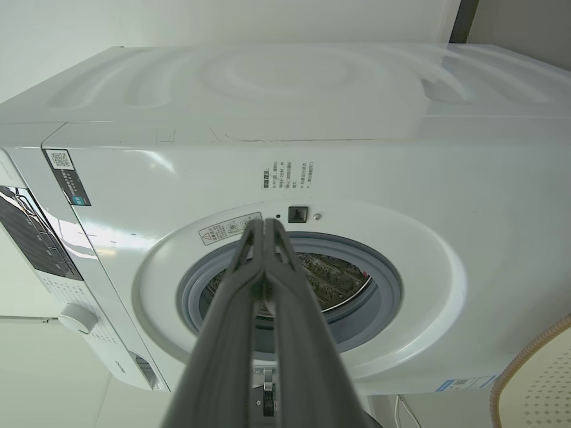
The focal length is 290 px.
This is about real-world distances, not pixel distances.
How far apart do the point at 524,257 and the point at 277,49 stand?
543mm

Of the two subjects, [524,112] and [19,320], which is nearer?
[524,112]

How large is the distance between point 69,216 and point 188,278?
16.7 centimetres

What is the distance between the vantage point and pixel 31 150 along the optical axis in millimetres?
248

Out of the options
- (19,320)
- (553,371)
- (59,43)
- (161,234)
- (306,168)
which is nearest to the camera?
(306,168)

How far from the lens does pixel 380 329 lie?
518mm

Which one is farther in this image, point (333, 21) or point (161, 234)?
point (333, 21)

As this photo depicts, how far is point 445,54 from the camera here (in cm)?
61.1

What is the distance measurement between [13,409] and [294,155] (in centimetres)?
149.8

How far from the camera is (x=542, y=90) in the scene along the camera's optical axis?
0.416 meters

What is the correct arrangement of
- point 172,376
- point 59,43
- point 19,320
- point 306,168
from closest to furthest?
1. point 306,168
2. point 172,376
3. point 59,43
4. point 19,320

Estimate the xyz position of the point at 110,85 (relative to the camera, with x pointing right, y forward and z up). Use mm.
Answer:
(-242, 380, 179)

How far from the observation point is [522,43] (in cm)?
60.4

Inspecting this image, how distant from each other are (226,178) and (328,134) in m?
0.104

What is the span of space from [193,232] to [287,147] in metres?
0.162

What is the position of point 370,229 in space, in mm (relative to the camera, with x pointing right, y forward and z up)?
(102, 364, -19)

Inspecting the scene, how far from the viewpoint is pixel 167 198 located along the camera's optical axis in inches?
11.47

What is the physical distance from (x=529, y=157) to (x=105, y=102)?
1.492 feet

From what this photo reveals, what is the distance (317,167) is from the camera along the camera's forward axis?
0.279 m

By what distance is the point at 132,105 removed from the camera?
0.322m

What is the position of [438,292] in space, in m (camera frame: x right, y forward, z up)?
(0.228, 0.455, -0.118)

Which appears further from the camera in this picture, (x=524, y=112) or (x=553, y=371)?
(x=553, y=371)

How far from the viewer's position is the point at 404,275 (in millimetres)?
427
